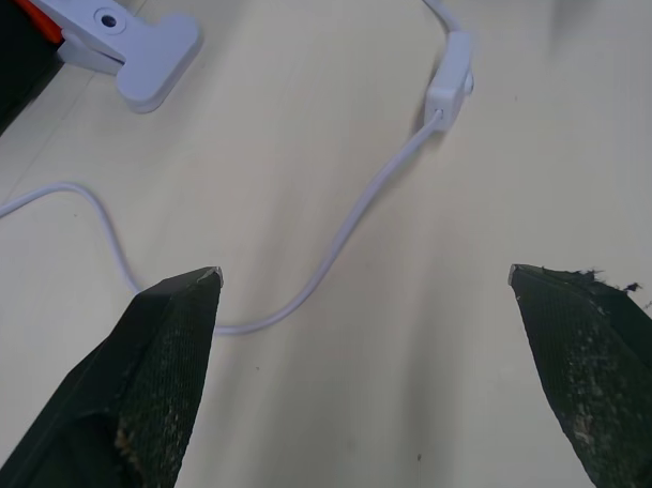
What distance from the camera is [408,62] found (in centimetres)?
24.9

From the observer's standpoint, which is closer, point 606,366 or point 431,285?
point 606,366

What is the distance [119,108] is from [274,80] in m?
0.10

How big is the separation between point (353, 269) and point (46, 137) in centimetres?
21.7

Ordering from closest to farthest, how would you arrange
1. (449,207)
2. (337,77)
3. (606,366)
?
(606,366) → (449,207) → (337,77)

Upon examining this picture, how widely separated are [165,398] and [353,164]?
176mm

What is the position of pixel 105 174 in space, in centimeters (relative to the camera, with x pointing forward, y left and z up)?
(24.9, 13.0, 4.1)

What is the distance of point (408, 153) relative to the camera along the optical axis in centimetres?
22.1

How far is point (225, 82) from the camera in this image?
266mm

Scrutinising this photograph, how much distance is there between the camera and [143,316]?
0.239ft

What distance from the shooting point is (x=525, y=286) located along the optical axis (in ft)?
0.31

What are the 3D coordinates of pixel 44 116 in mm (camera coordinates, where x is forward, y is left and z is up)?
(276, 185, 84)

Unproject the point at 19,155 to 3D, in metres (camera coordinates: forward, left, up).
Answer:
(0.266, 0.193, 0.056)

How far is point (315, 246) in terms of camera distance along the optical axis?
0.688 feet

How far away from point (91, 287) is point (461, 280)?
187mm

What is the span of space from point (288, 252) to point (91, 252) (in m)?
0.11

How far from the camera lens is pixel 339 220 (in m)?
0.21

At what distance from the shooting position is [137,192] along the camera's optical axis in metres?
0.24

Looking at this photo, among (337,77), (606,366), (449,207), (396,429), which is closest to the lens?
(606,366)

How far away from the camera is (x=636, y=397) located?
6.3cm

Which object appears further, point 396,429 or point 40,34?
point 40,34

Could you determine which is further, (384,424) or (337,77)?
(337,77)

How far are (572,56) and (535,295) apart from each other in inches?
8.27
